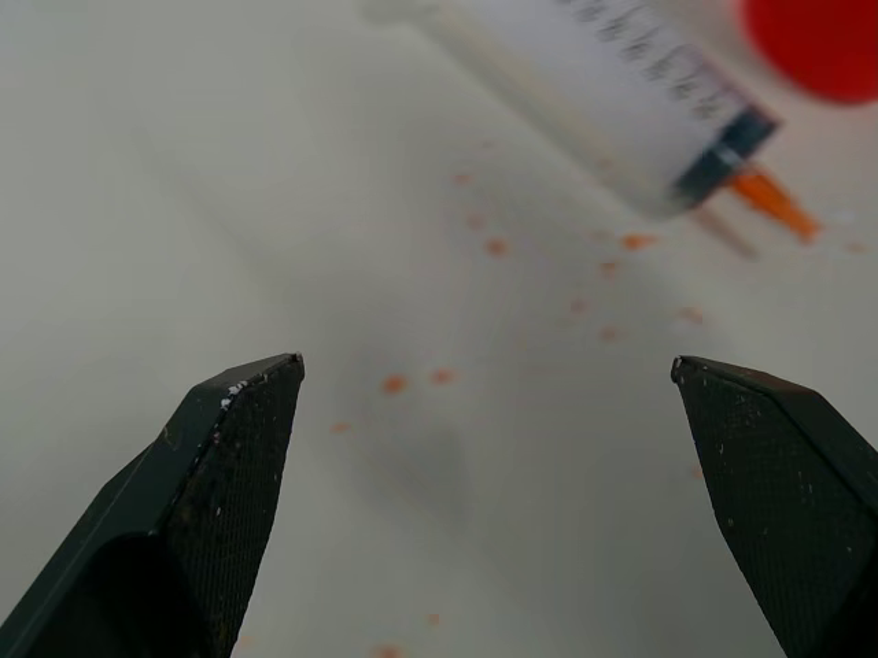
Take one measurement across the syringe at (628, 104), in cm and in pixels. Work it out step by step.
Real size ≈ 4.7 cm
Edges: (585, 156), (684, 39)
Size in pixels = √((684 - 585)² + (156 - 39)²) = 153 px
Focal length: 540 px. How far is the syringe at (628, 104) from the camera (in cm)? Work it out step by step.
Depth = focal length × real size / size in pixels = 540 × 4.7 / 153 = 16.6 cm
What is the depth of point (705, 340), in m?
0.16
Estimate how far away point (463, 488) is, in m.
0.13
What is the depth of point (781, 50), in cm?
20.6
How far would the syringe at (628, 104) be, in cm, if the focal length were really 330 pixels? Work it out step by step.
Depth = focal length × real size / size in pixels = 330 × 4.7 / 153 = 10.1 cm
